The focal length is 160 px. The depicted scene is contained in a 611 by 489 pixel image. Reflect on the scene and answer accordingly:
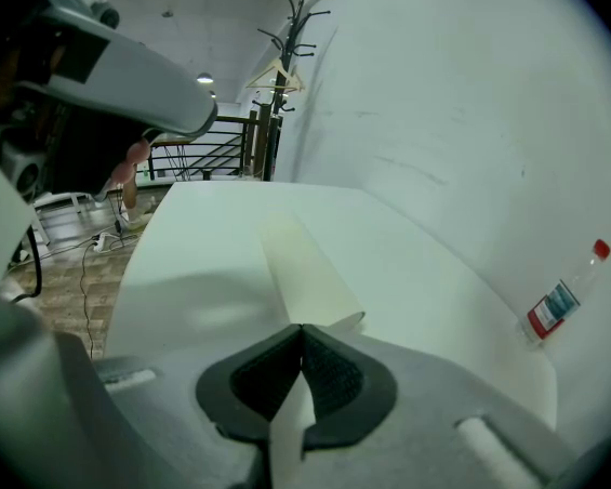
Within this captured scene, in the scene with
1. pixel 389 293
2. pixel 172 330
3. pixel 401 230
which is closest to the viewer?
pixel 172 330

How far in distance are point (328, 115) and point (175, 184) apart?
83.6cm

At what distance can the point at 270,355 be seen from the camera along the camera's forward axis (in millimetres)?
73

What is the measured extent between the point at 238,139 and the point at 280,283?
357.3cm

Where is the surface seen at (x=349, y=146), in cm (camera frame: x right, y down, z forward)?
(20.2, -44.1, 65.6)

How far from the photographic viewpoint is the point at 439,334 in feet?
0.514

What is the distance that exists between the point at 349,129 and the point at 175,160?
10.098ft

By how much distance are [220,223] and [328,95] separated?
97.4 cm

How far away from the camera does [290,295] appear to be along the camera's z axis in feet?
0.484

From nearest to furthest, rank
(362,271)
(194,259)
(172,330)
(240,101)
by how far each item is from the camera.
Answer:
(172,330) < (194,259) < (362,271) < (240,101)

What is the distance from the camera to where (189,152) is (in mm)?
2364

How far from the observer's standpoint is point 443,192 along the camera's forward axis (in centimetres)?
35.9

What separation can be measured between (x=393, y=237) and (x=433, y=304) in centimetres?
17.4

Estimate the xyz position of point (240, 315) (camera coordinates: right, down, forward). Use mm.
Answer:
(-58, 64, 135)

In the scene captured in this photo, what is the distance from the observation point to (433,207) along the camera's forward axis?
0.393 meters

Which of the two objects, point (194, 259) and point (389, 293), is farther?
point (389, 293)

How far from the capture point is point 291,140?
1174mm

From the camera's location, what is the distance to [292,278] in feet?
0.527

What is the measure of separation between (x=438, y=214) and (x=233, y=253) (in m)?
0.509

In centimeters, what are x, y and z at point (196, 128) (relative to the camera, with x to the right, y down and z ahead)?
(-5.3, -5.7, 6.0)

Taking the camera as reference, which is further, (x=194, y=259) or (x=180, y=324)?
(x=194, y=259)

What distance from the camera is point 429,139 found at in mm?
360

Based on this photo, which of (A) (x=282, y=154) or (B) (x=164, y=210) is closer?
(B) (x=164, y=210)
